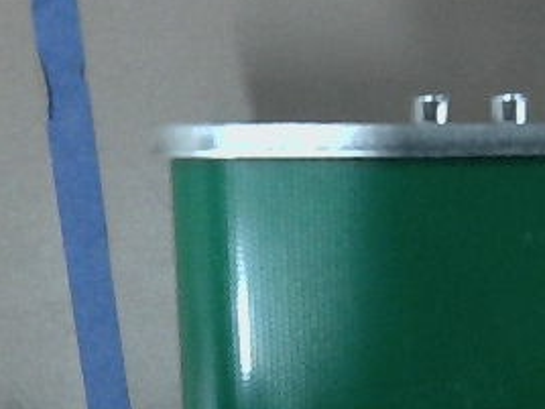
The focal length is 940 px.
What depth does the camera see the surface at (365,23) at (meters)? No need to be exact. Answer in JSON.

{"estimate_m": 0.23}

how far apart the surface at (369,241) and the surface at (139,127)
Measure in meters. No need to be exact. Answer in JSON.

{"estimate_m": 0.09}

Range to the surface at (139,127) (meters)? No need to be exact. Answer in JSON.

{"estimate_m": 0.23}

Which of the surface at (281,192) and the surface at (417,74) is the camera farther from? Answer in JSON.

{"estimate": "surface at (417,74)"}

